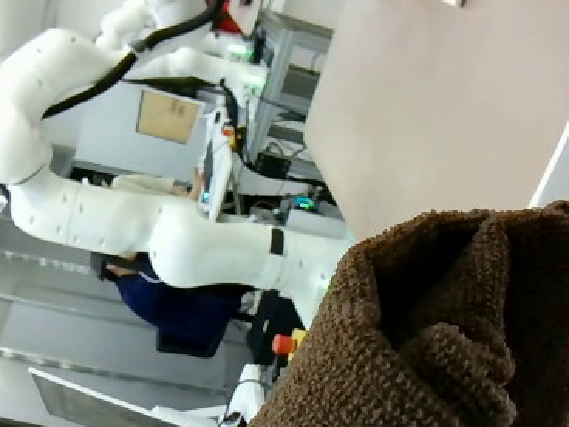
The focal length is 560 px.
Depth to pixel (498, 64), please. [m]

Approx. 0.50 meters

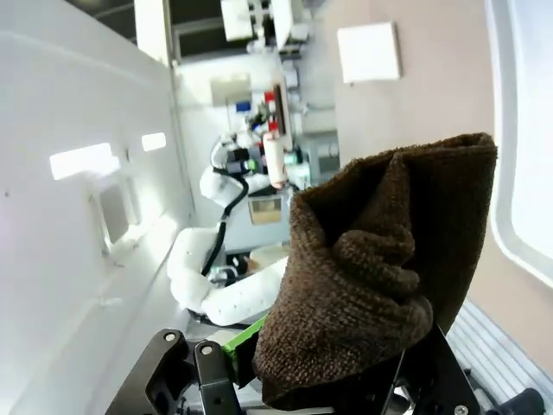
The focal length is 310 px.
Depth to pixel (16, 273), please. [m]

Approx. 1.35 meters

